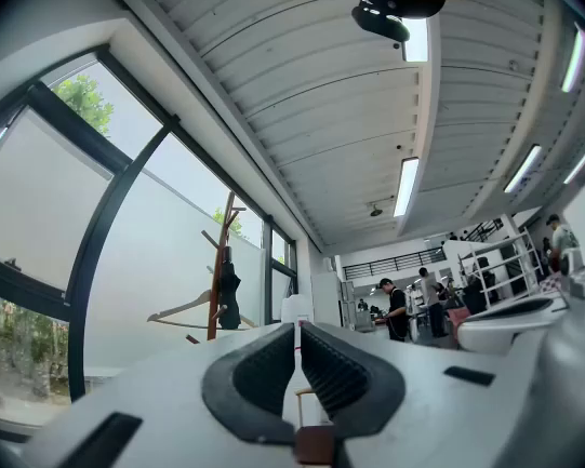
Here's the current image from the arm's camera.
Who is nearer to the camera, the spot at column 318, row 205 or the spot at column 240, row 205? The spot at column 240, row 205
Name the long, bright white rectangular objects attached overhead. They are ceiling lights.
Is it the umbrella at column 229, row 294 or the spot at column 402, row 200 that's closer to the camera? The umbrella at column 229, row 294
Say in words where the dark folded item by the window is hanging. It is hanging on the wooden coat stand.
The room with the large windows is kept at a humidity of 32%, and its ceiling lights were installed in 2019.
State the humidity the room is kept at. The room is kept at a humidity of 32%.
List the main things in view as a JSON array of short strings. ["gripper jaws", "white table", "windows", "coat stand", "clothes hanger", "umbrella", "people", "ceiling lights", "railing"]
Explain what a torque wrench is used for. A torque wrench is used to tighten a bolt or nut to a specific torque.
